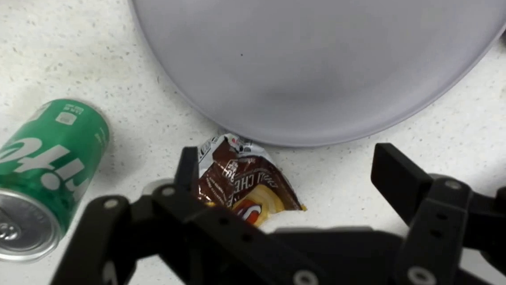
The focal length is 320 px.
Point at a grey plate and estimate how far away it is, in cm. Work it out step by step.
Position in the image: (309, 52)
Edge pixels: (155, 55), (482, 55)
Apparent size = 482 - 155 = 327 px
Physical size ≈ 23.8 cm
Depth = focal length * physical size / apparent size = 320 * 23.8 / 327 = 23.3 cm
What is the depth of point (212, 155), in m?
0.24
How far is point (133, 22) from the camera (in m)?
0.22
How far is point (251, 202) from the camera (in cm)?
29.9
